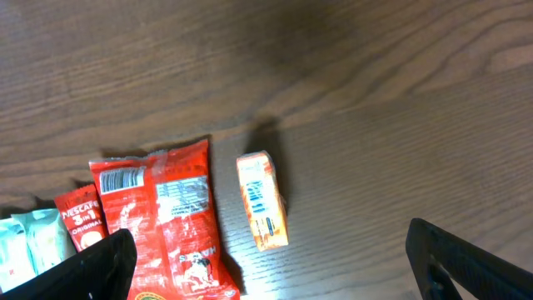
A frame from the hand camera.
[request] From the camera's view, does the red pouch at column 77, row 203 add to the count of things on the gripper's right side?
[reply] no
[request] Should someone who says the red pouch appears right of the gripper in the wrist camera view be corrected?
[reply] yes
